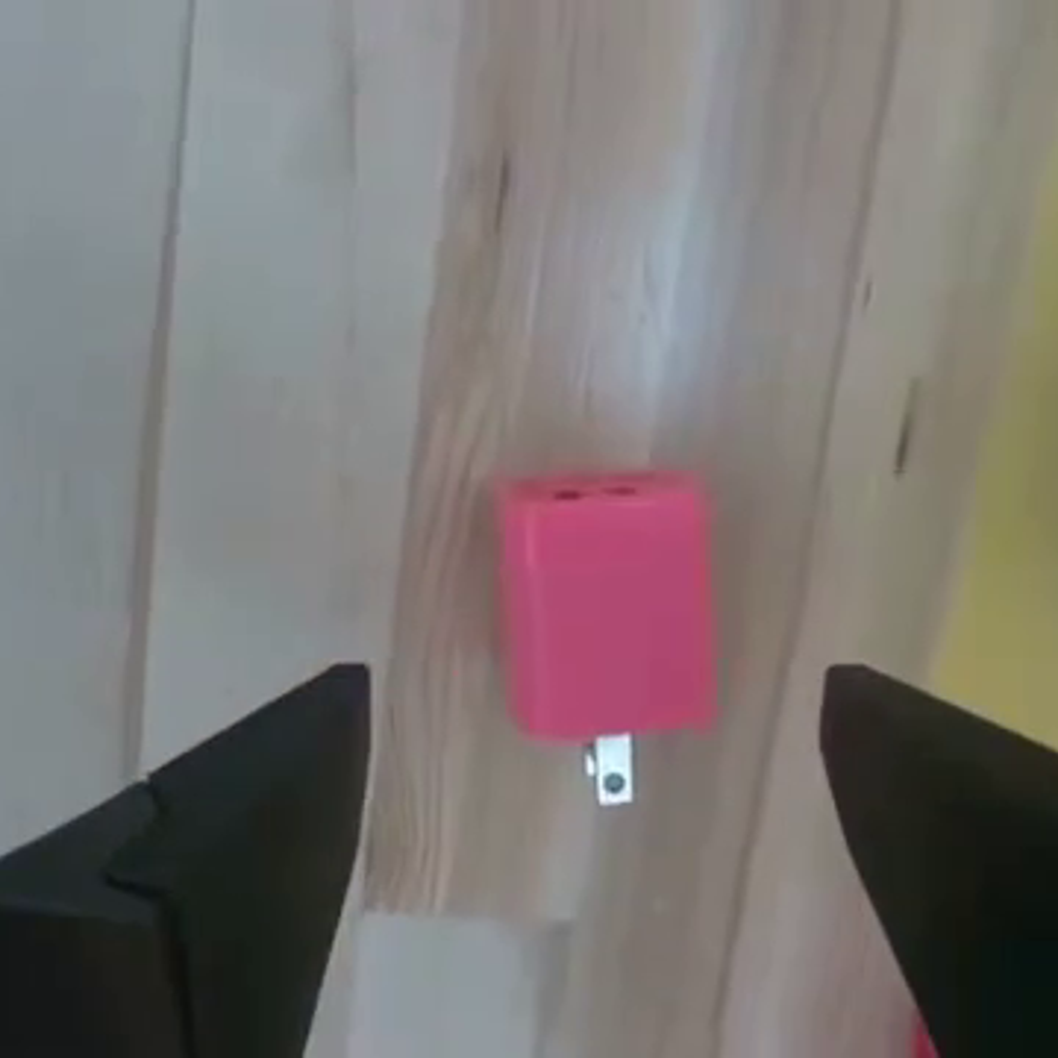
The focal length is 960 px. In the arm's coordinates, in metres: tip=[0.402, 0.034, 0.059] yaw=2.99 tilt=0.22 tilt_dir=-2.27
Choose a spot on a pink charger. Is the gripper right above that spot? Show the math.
Pink charger: at (609, 606)
Where the gripper would land: (550, 613)
Error right in the picture ≈ 0.010 m
Error up in the picture ≈ 0.001 m
Picture right, in the arm's axes = (cos(yaw), sin(yaw)) = (cos(2.99), sin(2.99)) = (-0.989, 0.151)
Picture up, in the arm's axes = (-sin(yaw), cos(yaw)) = (-0.151, -0.989)
Move = error right · picture right + error up · picture up = 0.010 · (-0.989, 0.151) + 0.001 · (-0.151, -0.989) = (-0.010, 0.001) m
Target = tip + move = (0.402, 0.034) + (-0.010, 0.001) = (0.392, 0.035) m
Length of the move = √((-0.010)² + 0.001²) = 0.010 m
Lined up (within 0.02 m)? 0.010 < 0.02, so yes
